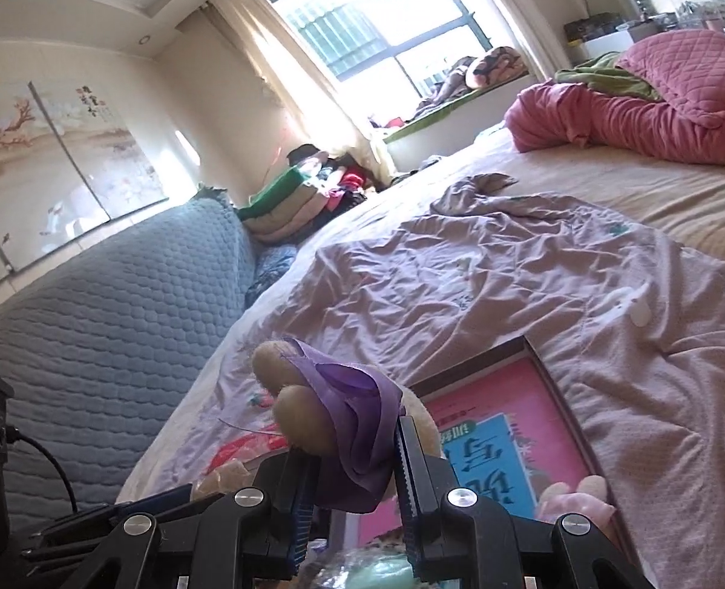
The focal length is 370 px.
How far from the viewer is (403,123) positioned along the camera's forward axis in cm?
308.5

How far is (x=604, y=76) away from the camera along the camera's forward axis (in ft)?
2.448

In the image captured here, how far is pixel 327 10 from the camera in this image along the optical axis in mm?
2927

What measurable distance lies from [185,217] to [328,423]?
1.822m

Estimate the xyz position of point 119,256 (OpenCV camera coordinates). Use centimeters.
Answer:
(-85.3, -15.2, 111.6)

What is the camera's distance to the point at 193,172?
2274mm

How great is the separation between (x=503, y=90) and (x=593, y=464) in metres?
3.089

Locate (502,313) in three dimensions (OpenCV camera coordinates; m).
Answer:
(0.182, 0.023, 0.463)

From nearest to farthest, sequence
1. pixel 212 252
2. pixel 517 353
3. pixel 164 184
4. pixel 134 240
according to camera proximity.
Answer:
1. pixel 517 353
2. pixel 134 240
3. pixel 212 252
4. pixel 164 184

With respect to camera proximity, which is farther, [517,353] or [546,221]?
[546,221]

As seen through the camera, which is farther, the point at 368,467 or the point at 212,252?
the point at 212,252

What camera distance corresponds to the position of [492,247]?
62.0 cm

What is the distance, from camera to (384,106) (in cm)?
331.0

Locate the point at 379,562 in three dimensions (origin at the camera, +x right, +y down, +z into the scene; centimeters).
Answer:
(1.2, 18.8, 21.5)

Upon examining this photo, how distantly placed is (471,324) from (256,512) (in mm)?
427

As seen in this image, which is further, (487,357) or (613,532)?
(487,357)

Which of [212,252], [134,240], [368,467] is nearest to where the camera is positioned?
[368,467]

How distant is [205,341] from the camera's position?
4.016 feet

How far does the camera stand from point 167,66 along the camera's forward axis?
8.176ft

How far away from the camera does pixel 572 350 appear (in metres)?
0.341

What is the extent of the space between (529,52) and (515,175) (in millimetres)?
2277

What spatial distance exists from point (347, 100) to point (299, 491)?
284.6cm

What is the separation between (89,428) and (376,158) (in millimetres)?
2423
